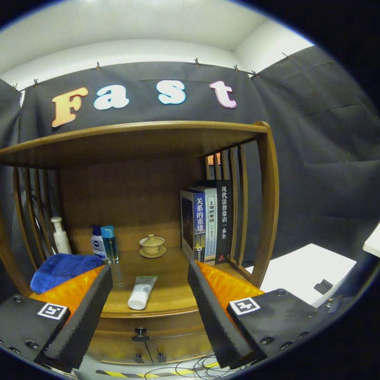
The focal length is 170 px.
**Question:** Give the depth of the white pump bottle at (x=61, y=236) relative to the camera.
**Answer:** around 15.7 in

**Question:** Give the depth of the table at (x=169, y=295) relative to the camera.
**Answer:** around 12.4 in

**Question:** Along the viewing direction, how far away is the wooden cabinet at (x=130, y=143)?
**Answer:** around 12.5 in

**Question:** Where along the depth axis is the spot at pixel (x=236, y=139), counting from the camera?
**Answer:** around 14.5 in

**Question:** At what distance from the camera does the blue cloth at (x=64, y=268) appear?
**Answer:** around 11.8 in

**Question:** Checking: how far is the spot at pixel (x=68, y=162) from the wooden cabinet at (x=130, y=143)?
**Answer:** around 9.2 in

